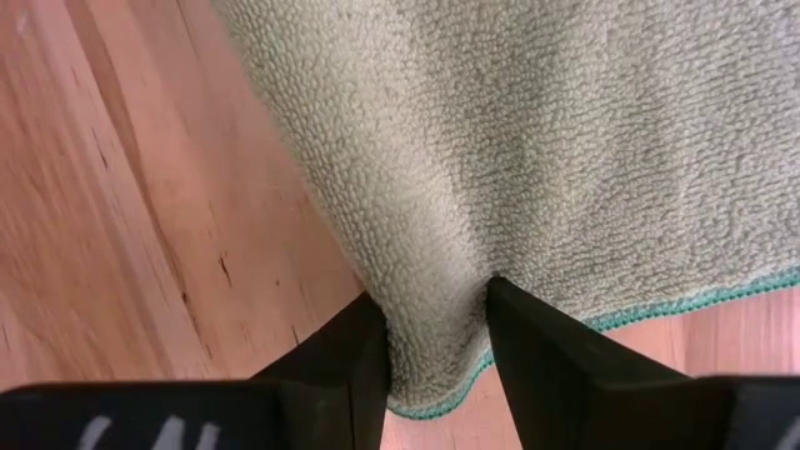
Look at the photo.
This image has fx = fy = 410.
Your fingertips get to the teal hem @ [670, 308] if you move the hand 5.9 cm right, 0.1 cm down and 0.5 cm back.
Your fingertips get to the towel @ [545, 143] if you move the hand 2.3 cm right, 4.1 cm up and 0.0 cm forward.
